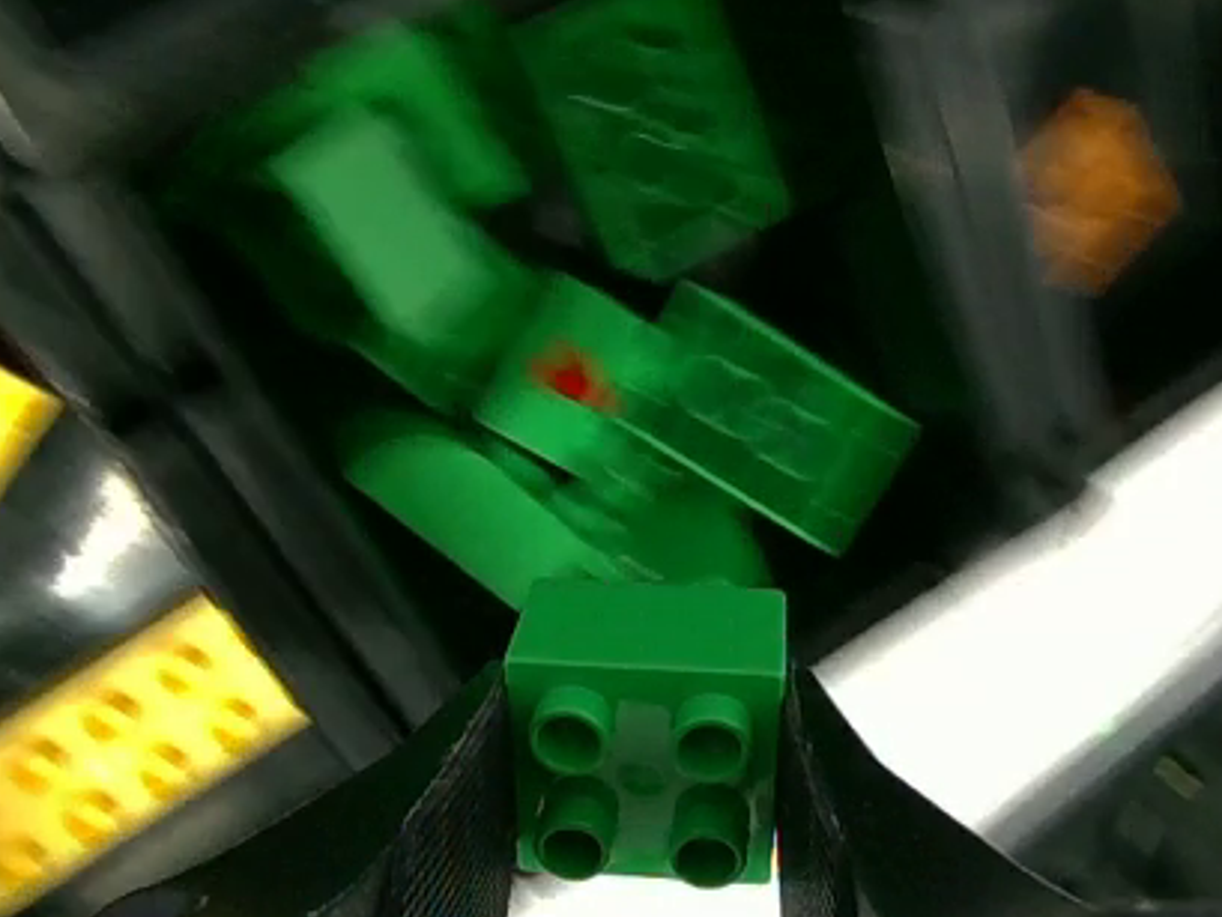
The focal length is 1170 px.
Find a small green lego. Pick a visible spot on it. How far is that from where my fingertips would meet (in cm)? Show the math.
Where the fingertips would meet: at (648, 684), depth ≈ 14.9 cm
Small green lego: at (643, 685), depth ≈ 12.9 cm
Ahead = object depth - fingertip depth = 12.9 - 14.9 = -2.0 cm
Right of the fingertips ≈ 0.0 cm
Down from the fingertips ≈ -0.2 cm
Total distance = √(ahead² + right² + down²) = √((-2.0)² + 0.0² + (-0.2)²) = 2.0 cm
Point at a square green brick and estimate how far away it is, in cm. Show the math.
Position in the image: (748, 410)
Edges: (668, 359), (880, 493)
Span in the image = √((880 - 668)² + (493 - 359)²) = 251 px
Physical span ≈ 5.0 cm
Depth = focal length × physical span / span in the image = 1170 × 5.0 / 251 = 23.3 cm
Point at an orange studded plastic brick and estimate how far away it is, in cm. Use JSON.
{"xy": [150, 724], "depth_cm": 22.4}
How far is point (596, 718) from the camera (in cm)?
12.7
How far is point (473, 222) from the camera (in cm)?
21.0
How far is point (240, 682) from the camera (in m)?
0.227
